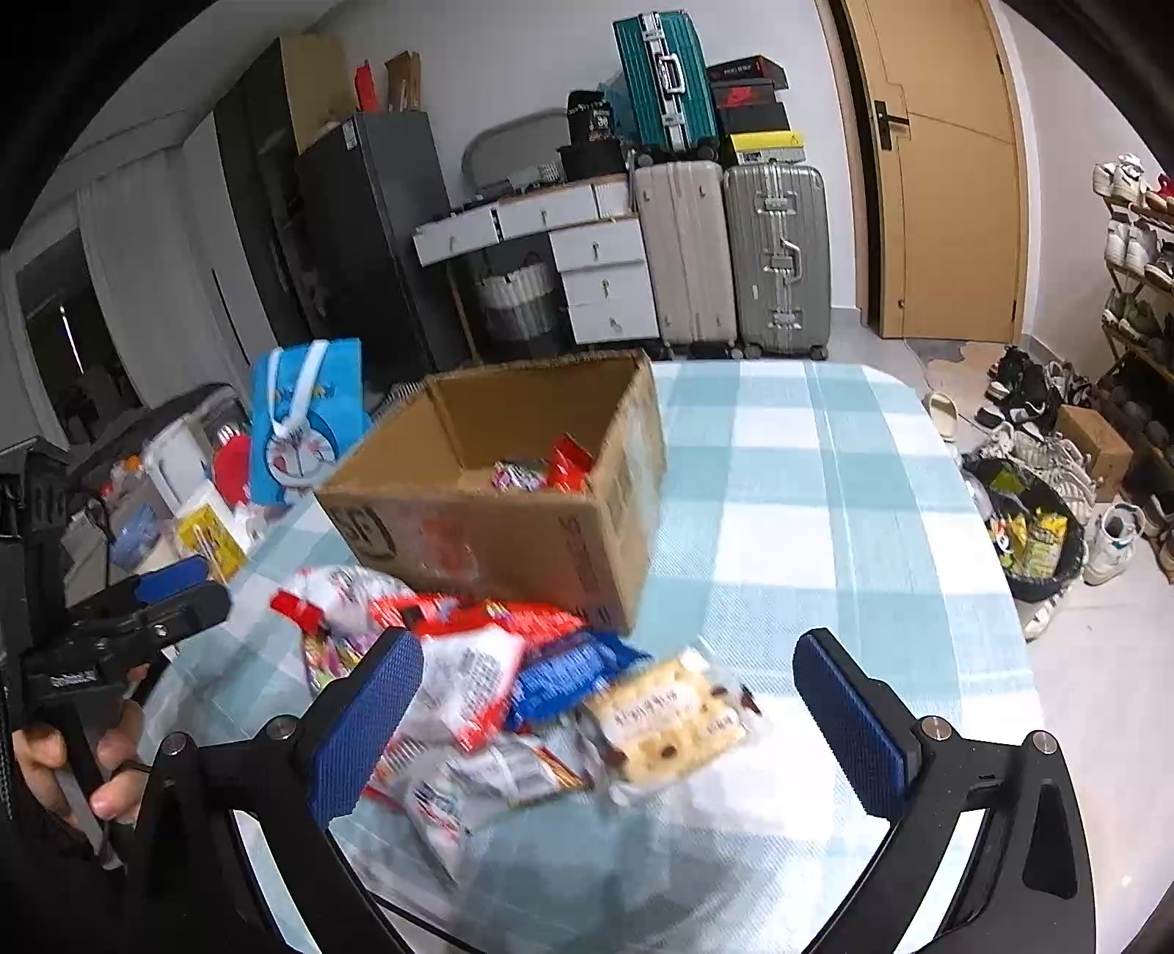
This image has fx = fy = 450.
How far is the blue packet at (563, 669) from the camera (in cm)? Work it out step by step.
Actual span ≈ 3.1 cm
Edge pixels: (550, 648), (583, 701)
Span in pixels = √((583 - 550)² + (701 - 648)²) = 62 px
Depth = focal length × actual span / span in pixels = 450 × 3.1 / 62 = 22.5 cm
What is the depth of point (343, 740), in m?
0.065
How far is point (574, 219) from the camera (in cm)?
154.2
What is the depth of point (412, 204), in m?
1.731
